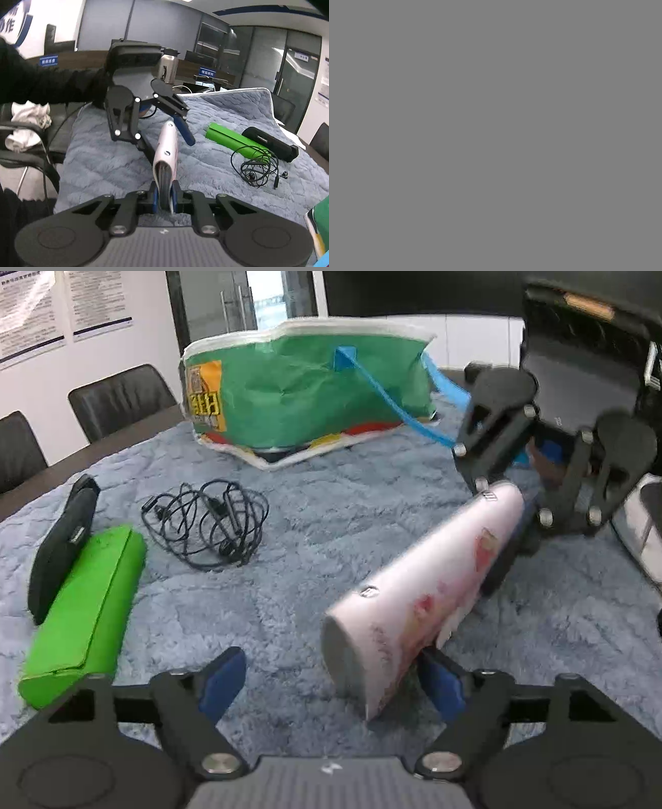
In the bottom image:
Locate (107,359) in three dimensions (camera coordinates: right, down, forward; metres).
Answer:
(-1.816, -1.499, 2.435)

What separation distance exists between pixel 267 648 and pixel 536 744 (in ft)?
0.437

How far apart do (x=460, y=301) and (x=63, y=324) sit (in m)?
2.815

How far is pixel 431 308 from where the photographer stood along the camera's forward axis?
75.42 inches

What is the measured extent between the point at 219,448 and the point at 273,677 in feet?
1.180

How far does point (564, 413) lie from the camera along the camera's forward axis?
16.5cm

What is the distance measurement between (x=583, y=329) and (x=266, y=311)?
3159 millimetres

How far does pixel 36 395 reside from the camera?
79.08 inches

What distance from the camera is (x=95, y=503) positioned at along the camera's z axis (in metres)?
0.268

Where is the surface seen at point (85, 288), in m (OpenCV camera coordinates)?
(-1.957, -2.051, 2.031)

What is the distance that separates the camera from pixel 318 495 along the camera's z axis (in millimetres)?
300

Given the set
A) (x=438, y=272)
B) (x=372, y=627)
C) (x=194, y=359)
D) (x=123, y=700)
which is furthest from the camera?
(x=438, y=272)

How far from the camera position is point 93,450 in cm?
79.5

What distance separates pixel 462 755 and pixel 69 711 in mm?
91

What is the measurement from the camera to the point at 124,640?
0.589 ft

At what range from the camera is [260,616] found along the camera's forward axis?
0.619 ft

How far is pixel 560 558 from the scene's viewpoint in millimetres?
199

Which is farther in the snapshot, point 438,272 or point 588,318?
point 438,272

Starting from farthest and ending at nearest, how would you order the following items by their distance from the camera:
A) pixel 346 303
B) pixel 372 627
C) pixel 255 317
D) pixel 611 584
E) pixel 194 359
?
pixel 255 317
pixel 346 303
pixel 194 359
pixel 611 584
pixel 372 627

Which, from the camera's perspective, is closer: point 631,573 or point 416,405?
point 631,573

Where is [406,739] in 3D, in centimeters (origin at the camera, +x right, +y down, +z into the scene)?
(2.8, 7.3, 12.5)

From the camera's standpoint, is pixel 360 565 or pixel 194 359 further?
pixel 194 359

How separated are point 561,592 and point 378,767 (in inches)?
6.48
